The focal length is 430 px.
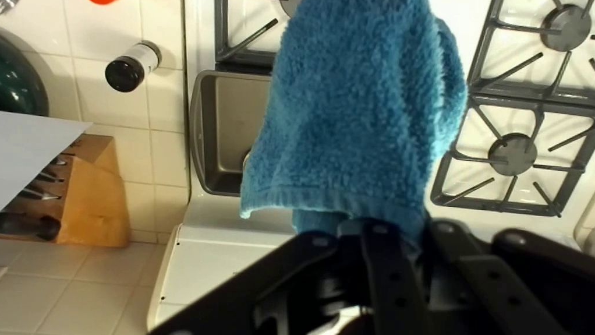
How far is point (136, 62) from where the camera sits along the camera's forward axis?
587mm

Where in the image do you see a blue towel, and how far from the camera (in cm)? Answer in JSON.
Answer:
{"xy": [357, 105], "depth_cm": 13.5}

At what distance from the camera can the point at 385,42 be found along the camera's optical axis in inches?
5.29

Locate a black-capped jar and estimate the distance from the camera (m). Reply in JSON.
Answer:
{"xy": [133, 67], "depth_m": 0.578}

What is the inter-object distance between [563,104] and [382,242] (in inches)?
28.52

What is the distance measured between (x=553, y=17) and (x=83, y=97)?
2.451ft

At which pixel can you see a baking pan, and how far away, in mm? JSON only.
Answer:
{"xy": [232, 116], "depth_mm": 702}

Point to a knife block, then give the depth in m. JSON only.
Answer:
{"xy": [94, 197], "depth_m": 0.676}

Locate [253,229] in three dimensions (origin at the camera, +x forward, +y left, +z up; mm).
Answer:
(747, 76, -107)

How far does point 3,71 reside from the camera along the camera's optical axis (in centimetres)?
62.5

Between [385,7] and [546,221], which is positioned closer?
[385,7]

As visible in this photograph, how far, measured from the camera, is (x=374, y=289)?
9.3 centimetres

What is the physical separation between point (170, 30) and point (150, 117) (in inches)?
6.12

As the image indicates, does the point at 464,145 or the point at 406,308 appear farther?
the point at 464,145

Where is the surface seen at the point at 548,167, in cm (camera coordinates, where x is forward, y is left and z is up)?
(74.7, -44.9, 0.0)

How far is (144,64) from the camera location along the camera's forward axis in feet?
1.981

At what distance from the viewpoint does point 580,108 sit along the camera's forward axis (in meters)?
0.699

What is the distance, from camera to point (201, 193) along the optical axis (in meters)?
0.802

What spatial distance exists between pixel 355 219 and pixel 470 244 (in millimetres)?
34

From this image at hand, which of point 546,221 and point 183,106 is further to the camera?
point 546,221

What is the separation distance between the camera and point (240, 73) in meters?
0.626
